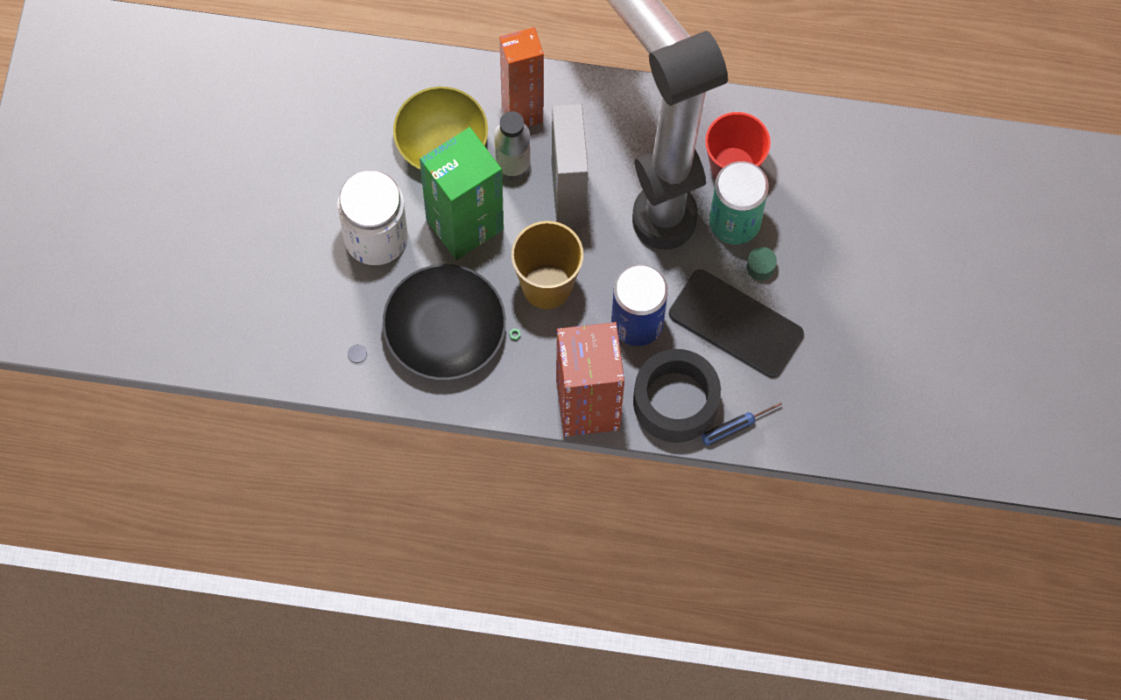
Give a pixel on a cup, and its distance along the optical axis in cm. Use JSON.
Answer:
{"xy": [736, 141], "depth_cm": 331.5}

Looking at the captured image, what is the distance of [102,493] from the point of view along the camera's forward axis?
4.09 meters

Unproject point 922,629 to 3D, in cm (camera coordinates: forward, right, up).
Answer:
(402.7, 56.4, -43.6)

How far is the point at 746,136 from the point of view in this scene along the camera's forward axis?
10.819 ft

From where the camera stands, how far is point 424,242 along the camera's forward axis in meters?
3.29

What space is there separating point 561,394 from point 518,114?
361mm

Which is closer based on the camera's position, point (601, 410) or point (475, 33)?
point (601, 410)

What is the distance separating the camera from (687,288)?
3260 millimetres

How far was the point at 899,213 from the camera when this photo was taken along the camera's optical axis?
3.31 meters

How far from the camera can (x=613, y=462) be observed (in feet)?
13.49

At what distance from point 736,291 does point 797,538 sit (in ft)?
2.98

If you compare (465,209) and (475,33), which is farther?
(475,33)

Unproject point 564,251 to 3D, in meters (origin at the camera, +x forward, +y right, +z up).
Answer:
(3.227, 0.005, 0.123)

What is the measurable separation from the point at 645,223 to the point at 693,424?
27.6cm

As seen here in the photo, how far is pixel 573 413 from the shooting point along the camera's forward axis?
311.8 cm

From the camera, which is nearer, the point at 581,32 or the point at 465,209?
the point at 465,209

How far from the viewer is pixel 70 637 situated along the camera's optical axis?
300.1 centimetres

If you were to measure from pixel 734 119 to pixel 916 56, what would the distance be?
1.17 meters

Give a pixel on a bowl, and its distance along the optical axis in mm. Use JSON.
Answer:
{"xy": [444, 321], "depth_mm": 3247}
